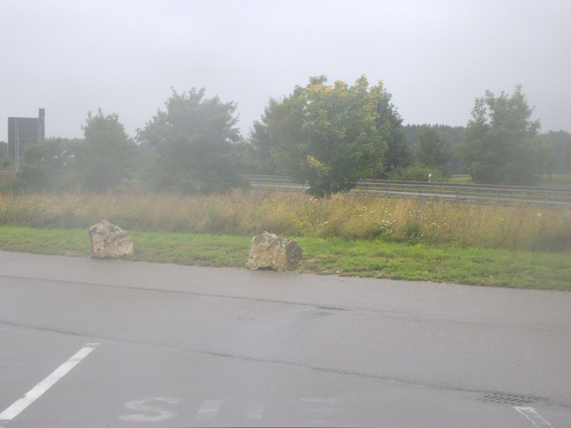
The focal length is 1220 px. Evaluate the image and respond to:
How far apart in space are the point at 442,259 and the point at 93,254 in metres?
7.55

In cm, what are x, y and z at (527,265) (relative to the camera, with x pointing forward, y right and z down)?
(1816, 358, 75)

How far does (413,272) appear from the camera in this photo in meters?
18.6

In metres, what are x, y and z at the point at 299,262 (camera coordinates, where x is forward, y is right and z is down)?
(19.63, 0.22, 0.77)

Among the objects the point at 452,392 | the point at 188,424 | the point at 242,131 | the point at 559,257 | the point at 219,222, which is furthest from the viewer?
the point at 242,131

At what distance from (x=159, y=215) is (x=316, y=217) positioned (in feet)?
12.2

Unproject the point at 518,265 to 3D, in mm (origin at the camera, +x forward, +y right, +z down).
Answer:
(18325, 3484, 759)

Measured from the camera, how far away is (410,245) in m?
21.3

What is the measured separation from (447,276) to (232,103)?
5947cm

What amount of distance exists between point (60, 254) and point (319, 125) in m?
31.5

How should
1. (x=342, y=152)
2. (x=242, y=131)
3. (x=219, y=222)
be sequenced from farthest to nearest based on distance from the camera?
(x=242, y=131) > (x=342, y=152) > (x=219, y=222)

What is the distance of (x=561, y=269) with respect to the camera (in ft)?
58.0

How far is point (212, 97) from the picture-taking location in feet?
254

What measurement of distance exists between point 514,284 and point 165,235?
10.2 metres

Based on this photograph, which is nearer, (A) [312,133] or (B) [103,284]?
(B) [103,284]

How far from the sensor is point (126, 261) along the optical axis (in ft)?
72.9

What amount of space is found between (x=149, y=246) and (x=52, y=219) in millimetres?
6250

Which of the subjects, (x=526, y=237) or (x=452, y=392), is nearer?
(x=452, y=392)

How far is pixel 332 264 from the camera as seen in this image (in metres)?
20.0

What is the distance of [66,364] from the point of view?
35.6 feet

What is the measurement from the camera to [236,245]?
2280cm

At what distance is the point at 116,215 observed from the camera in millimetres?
27767

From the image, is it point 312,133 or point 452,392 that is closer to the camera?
point 452,392
